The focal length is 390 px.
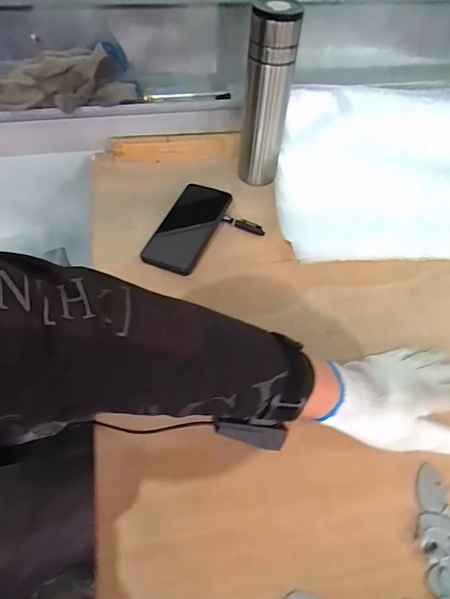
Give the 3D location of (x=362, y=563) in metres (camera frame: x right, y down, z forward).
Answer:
(0.120, 0.230, 0.326)

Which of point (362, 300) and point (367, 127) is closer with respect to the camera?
point (362, 300)

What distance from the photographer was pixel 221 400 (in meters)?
0.297

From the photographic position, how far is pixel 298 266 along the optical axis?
539 mm

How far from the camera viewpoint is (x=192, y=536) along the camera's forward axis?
13.26 inches

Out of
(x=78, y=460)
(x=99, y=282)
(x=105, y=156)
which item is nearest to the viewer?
(x=99, y=282)

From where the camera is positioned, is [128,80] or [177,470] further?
[128,80]

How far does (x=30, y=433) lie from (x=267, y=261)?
72.3 cm

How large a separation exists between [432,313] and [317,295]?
150mm

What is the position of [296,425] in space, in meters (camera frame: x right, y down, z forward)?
(0.073, 0.129, 0.389)

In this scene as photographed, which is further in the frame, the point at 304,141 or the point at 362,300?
the point at 304,141

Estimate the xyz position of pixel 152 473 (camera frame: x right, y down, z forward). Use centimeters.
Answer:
(-6.9, 16.5, 36.1)

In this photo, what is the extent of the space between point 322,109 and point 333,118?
2.2 cm

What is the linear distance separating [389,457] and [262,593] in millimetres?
174

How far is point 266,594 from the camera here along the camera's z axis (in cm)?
31.2

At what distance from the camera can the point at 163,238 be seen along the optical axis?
827mm

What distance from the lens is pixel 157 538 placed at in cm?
33.4

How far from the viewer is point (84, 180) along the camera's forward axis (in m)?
0.685

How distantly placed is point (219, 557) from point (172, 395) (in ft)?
0.540

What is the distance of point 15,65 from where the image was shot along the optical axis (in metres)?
0.566

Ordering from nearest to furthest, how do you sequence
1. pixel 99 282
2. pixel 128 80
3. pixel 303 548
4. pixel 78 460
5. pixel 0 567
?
pixel 99 282
pixel 303 548
pixel 0 567
pixel 78 460
pixel 128 80

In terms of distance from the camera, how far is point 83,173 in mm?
678

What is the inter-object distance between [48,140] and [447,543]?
733 mm
